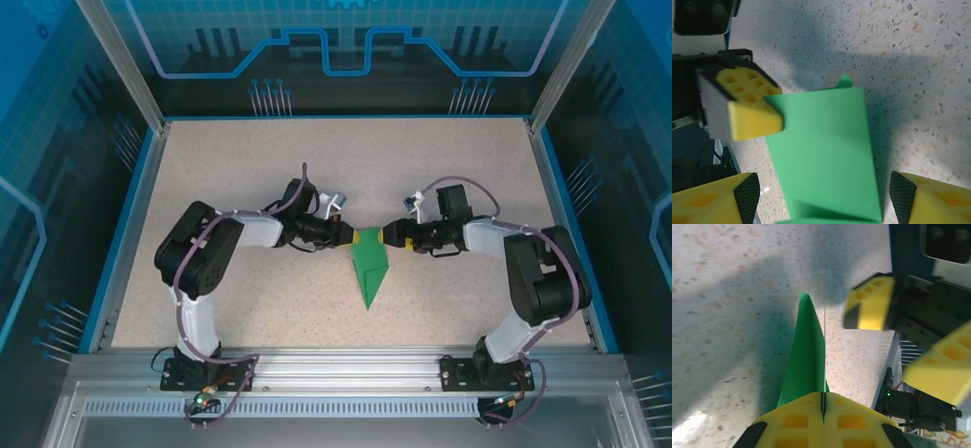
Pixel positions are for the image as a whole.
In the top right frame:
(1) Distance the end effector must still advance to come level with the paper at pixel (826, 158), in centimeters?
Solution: 3.5 centimeters.
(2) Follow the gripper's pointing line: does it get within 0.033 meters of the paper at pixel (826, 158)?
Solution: Yep.
